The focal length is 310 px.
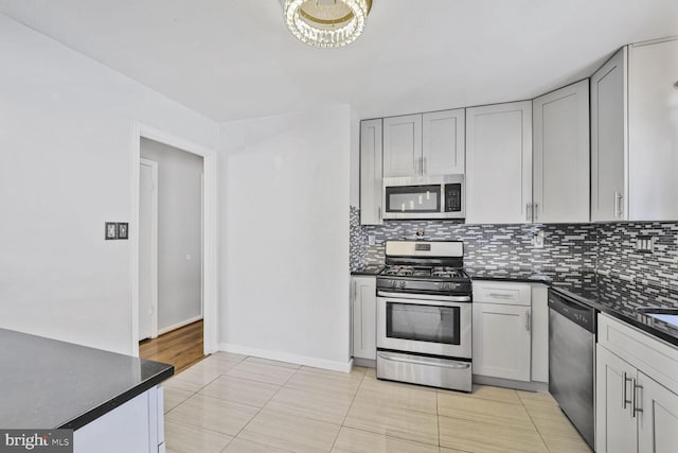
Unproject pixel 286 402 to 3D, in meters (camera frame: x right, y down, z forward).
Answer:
(-0.40, 1.34, 2.35)

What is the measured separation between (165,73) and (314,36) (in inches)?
53.0

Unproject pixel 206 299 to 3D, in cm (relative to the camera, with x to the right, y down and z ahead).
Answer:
(-141, 78, 326)

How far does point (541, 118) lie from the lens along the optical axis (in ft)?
8.53

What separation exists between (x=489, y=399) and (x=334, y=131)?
2602 millimetres

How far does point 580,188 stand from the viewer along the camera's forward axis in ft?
7.67

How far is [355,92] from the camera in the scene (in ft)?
8.38

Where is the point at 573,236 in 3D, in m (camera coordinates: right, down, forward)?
(2.14, 0.09, 2.80)

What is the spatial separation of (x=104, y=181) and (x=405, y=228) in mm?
2619

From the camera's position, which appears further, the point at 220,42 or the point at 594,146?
the point at 594,146

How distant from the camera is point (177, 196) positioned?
13.2ft

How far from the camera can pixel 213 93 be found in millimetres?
2600

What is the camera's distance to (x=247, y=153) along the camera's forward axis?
3221 mm

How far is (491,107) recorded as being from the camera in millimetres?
2791

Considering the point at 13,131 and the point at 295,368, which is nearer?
the point at 13,131

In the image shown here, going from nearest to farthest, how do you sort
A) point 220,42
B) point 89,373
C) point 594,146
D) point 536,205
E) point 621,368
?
point 89,373
point 621,368
point 220,42
point 594,146
point 536,205

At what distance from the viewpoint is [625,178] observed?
6.15 feet

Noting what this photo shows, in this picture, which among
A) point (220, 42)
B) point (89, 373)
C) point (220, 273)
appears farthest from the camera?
point (220, 273)

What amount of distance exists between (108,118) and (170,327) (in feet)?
9.03

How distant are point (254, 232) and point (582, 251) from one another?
10.2 ft

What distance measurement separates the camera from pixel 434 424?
2084mm

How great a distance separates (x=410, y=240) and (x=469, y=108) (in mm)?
1369

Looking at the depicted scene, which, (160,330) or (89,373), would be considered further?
(160,330)
